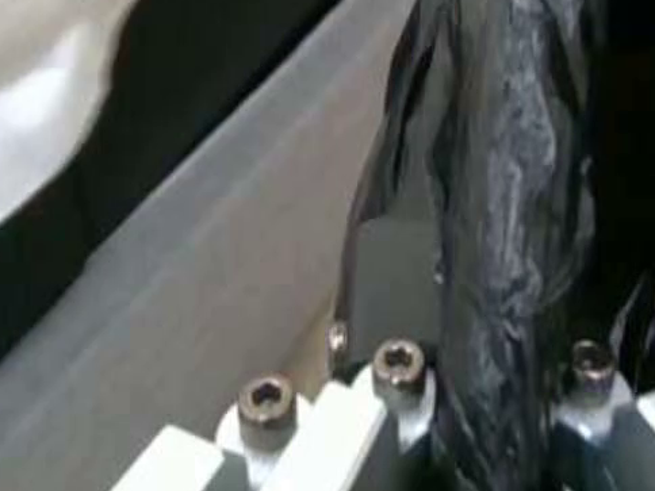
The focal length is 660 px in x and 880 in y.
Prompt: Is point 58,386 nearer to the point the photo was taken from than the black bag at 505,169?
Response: no

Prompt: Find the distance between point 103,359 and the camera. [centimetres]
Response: I'd estimate 40.9 centimetres.

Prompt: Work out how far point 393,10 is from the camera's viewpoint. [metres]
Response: About 0.619 metres from the camera.

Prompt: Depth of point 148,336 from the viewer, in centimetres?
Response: I'd estimate 43.5 centimetres.

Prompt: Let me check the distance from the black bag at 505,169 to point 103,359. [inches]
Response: Somewhere around 14.0 inches.

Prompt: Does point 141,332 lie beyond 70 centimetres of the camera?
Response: no

